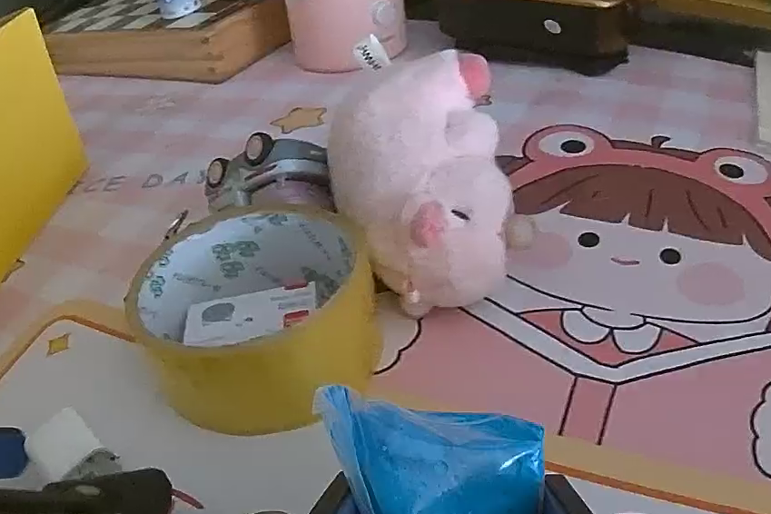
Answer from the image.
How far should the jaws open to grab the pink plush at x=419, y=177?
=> Around 2.5 inches across.
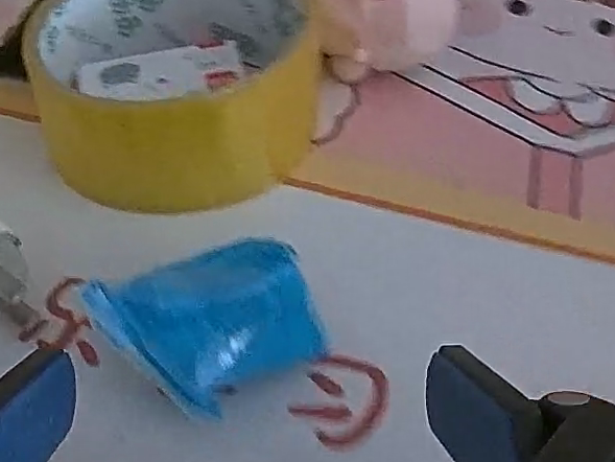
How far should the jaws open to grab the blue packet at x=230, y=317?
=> Around 1.7 inches across.
